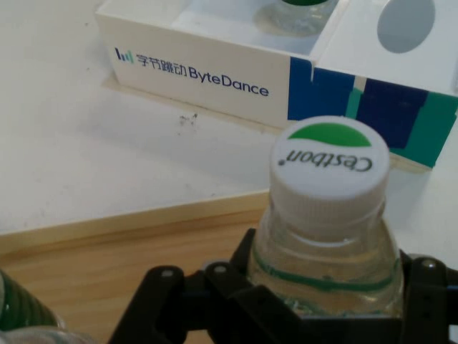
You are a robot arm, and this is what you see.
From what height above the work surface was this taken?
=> around 284 mm
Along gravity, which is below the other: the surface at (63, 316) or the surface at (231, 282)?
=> the surface at (63, 316)
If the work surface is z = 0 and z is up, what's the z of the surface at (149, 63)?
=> around 38 mm
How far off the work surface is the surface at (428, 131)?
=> around 37 mm
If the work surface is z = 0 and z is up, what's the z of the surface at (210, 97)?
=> around 16 mm
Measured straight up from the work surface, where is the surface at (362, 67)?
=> around 73 mm
